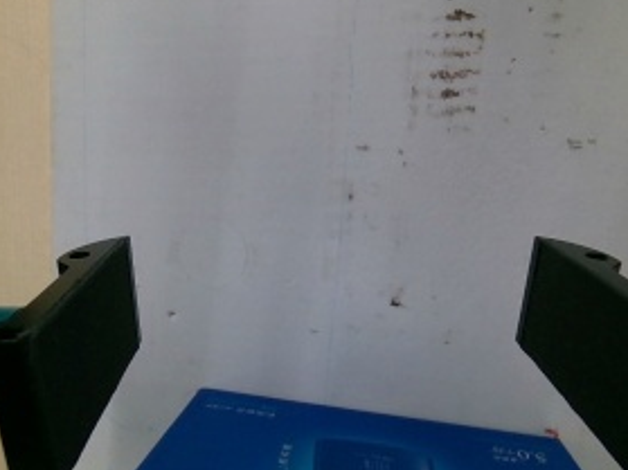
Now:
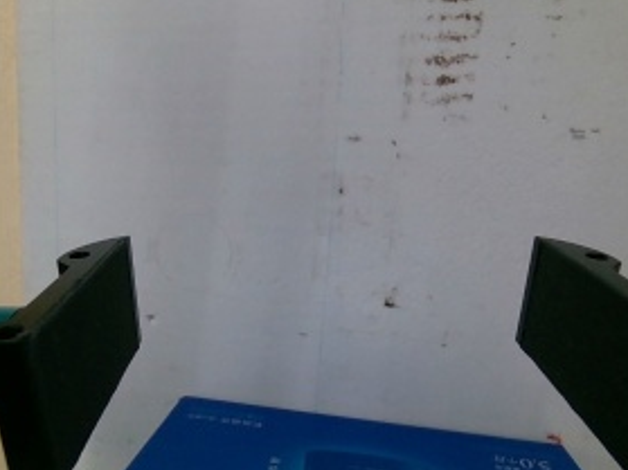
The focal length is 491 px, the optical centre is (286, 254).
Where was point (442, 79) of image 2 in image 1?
[446, 93]
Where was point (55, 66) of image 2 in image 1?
[85, 79]
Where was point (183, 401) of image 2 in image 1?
[201, 392]
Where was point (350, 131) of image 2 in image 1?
[359, 141]
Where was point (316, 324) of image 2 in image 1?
[326, 322]
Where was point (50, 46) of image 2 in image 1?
[81, 61]
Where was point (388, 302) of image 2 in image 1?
[394, 302]
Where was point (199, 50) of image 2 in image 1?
[219, 65]
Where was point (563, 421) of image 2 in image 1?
[561, 417]
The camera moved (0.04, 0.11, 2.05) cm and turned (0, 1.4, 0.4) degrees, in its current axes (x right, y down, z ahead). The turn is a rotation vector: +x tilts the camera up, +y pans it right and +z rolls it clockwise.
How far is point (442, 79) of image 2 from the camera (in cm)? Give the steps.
In image 1: (446, 93)
Lens distortion: small
With the camera's turn undone = (446, 93) rotated by (0, -1.4, -0.4) degrees = (432, 93)
Disparity in y = 93 - 79 = 14 px
Pixels from centre = 93 - 254 = -161 px
Depth = (focal length × move down - pixels from centre × move ahead) / disparity = (491 × 0.11 - (-161) × 2.05) / 14 = (54.01 - (-330.05)) / 14 = 384.06 / 14 = 27.4 cm
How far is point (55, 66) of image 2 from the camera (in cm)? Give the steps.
In image 1: (85, 79)
Lens distortion: small
With the camera's turn undone = (85, 79) rotated by (0, -1.4, -0.4) degrees = (70, 79)
Disparity in x = 70 - 55 = 15 px
Pixels from centre = 70 - 286 = -216 px
Depth = (focal length × move right - pixels from centre × move ahead) / disparity = (491 × 0.04 - (-216) × 2.05) / 15 = (19.64 - (-442.8)) / 15 = 462.44 / 15 = 30.8 cm
